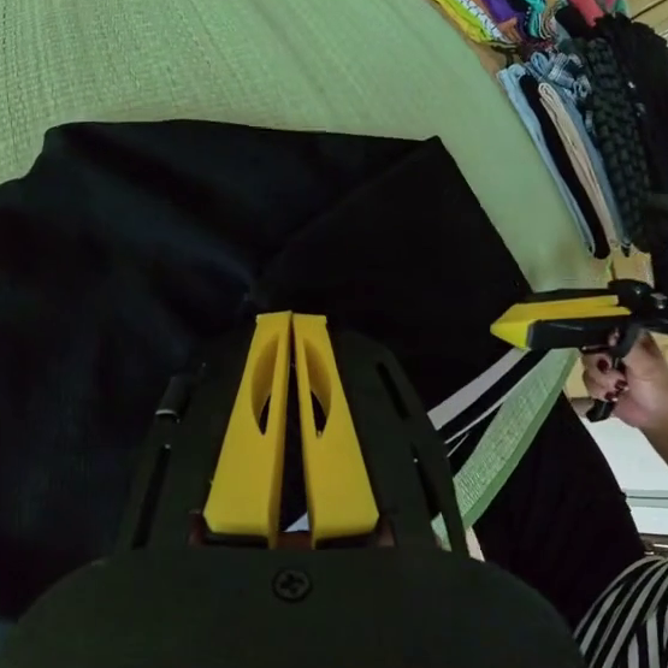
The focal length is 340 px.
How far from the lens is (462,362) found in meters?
0.262

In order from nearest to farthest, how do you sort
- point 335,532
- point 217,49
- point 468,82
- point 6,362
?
point 335,532 → point 6,362 → point 217,49 → point 468,82

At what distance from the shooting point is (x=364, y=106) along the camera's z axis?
0.277 metres

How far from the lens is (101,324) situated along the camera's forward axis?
0.482 ft

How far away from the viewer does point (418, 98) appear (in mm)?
329

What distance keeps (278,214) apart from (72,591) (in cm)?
21.1

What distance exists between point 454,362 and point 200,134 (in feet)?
0.799

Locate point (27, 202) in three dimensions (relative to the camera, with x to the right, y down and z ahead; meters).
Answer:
(-0.166, -0.073, 0.128)

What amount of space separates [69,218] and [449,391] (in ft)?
0.904

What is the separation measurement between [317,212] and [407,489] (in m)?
0.195

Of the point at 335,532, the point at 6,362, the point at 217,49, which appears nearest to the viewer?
the point at 335,532

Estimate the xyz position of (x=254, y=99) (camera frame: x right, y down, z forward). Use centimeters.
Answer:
(-5.6, -17.8, 21.6)

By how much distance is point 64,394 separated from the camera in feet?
0.434

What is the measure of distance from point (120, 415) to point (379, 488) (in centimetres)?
13.9

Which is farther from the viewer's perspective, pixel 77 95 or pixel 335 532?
pixel 77 95

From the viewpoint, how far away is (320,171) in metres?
0.230

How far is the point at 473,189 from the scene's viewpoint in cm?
34.5

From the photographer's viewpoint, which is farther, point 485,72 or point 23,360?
point 485,72

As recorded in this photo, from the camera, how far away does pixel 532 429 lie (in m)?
0.323

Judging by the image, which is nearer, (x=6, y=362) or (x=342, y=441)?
(x=342, y=441)

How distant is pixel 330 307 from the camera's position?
0.211 metres

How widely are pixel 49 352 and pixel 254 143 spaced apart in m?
0.180

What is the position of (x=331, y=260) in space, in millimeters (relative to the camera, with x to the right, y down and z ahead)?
(-1, -48, 218)
